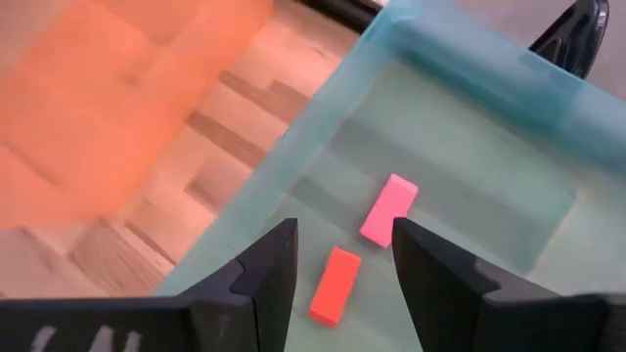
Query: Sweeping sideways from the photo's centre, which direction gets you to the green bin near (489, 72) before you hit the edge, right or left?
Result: right
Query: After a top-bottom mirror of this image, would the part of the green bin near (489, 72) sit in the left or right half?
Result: right
